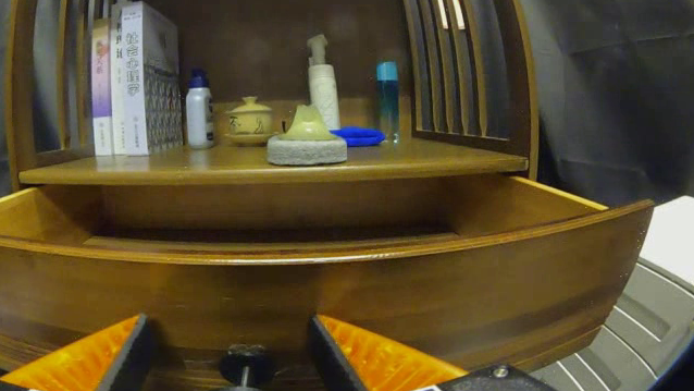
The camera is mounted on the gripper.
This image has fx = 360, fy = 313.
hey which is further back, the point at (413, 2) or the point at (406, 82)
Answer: The point at (406, 82)
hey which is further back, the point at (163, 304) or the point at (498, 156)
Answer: The point at (498, 156)
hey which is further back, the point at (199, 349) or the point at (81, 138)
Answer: The point at (81, 138)
